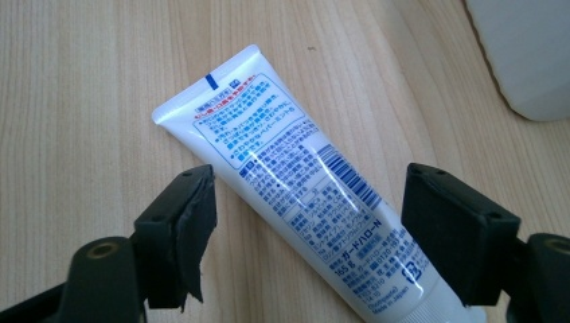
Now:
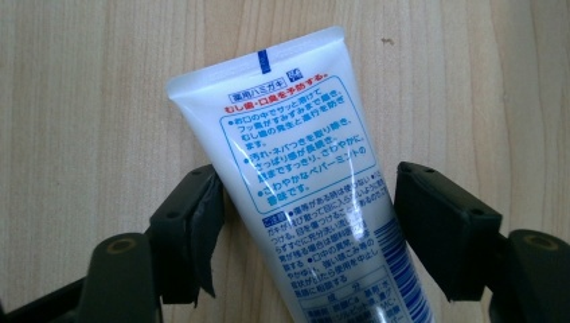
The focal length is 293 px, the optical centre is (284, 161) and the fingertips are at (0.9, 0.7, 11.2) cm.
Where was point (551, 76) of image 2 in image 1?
[430, 53]
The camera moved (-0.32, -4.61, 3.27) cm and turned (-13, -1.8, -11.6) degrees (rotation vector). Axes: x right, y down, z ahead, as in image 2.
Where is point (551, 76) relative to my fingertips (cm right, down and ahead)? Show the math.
In image 1: (430, 53)
Lens distortion: small
With the camera's turn undone = (430, 53) rotated by (13, 1.8, 11.6) degrees = (487, 5)
Shift in y = 5 - 76 = -71 px
Pixels from centre = 5 - 161 = -156 px
Depth = (focal length × move down - pixels from centre × move ahead) / shift = (293 × (-4.61) - (-156) × 3.27) / (-71) = (-1350.73 - (-510.12)) / (-71) = -840.61 / (-71) = 11.8 cm
Right of the camera ≈ 10.9 cm
Down from the camera ≈ -3.5 cm
Offset = (right, down, depth) - fingertips = (10.9, -3.5, 11.8) - (0.9, 0.7, 11.2) = (10.0, -4.2, 0.6) cm
Between the fingers? no
